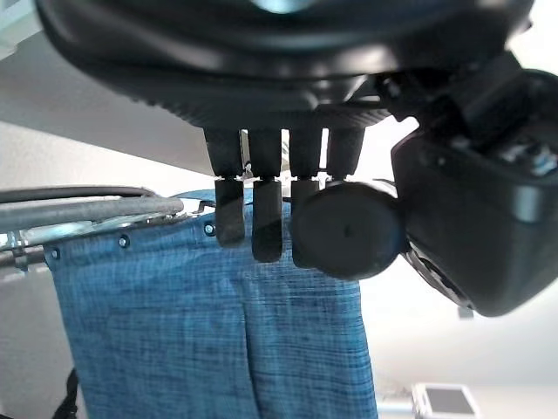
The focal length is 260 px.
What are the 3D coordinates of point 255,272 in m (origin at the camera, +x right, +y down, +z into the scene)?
(-0.029, 0.042, 0.210)

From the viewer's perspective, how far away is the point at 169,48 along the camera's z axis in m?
0.046

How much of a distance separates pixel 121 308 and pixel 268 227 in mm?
197

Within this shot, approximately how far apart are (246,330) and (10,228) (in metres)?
0.156

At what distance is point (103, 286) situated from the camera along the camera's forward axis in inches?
9.43

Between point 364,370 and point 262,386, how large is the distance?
82 mm

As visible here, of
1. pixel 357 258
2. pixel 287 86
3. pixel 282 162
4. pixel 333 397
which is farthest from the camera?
pixel 333 397

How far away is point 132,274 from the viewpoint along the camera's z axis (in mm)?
233

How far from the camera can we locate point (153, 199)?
0.662 feet

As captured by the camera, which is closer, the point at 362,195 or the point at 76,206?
the point at 362,195

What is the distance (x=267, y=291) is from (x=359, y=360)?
84mm

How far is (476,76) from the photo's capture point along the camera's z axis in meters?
0.050

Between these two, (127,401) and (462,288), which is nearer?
(462,288)

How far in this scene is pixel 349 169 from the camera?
117 mm

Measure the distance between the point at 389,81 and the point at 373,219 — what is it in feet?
0.114

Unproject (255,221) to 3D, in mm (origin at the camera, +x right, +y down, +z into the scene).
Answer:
(-17, 1, 122)

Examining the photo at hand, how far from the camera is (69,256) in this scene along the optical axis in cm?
24.4

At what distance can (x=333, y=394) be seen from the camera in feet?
0.645

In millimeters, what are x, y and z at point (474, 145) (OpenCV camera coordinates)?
(36, -14, 51)

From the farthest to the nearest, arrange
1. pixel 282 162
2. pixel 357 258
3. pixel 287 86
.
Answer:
pixel 282 162, pixel 357 258, pixel 287 86

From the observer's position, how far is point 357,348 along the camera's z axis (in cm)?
19.1

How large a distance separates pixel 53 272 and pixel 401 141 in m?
0.319

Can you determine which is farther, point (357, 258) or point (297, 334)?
point (297, 334)
